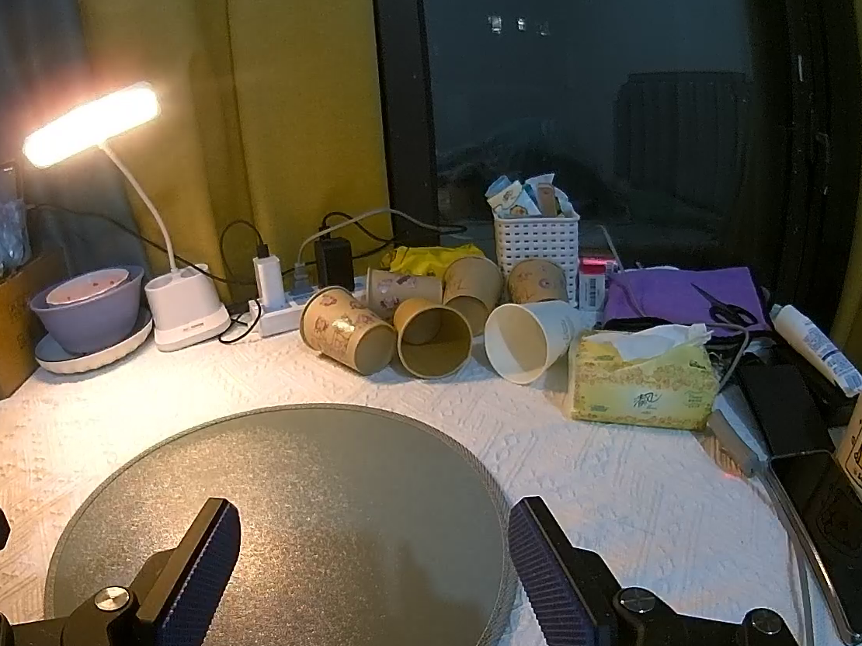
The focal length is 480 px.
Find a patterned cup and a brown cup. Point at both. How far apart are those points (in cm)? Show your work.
Patterned cup: at (343, 331), depth: about 44.5 cm
Brown cup: at (432, 337), depth: about 46.2 cm
Offset in the image plane: about 8.5 cm
Depth offset = 46.2 - 44.5 = 1.7 cm
Total distance = sqrt(offset in the image plane^2 + depth offset^2) = sqrt(8.5^2 + 1.7^2) = 8.7 cm
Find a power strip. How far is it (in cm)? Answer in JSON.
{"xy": [286, 316], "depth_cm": 56.7}
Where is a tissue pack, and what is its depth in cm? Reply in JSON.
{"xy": [641, 386], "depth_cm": 32.1}
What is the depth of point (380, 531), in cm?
28.5
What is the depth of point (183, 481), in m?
0.34
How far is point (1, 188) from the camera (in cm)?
50.4
